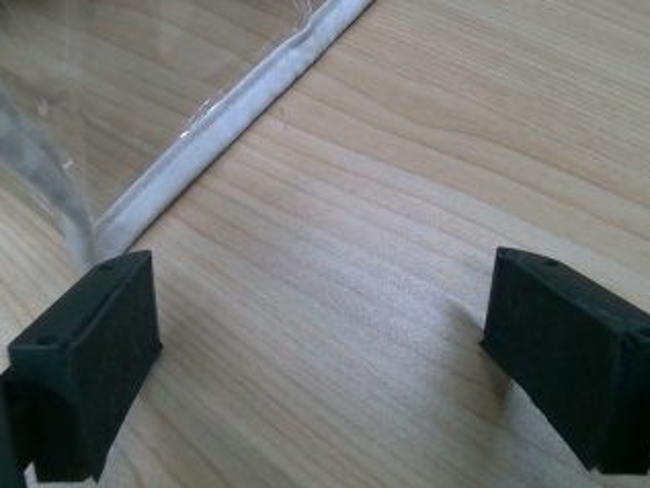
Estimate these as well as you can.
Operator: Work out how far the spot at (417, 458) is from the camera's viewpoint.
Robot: 9.4 centimeters or so.
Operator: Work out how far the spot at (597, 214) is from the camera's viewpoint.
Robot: 12.9 centimeters or so.
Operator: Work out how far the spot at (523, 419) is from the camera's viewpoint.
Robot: 10.0 centimeters or so.
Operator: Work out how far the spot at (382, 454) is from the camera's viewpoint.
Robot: 9.4 centimeters or so.
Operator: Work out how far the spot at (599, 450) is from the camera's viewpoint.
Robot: 6.6 centimeters or so.
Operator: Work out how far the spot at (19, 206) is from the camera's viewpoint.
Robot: 11.5 centimeters or so.
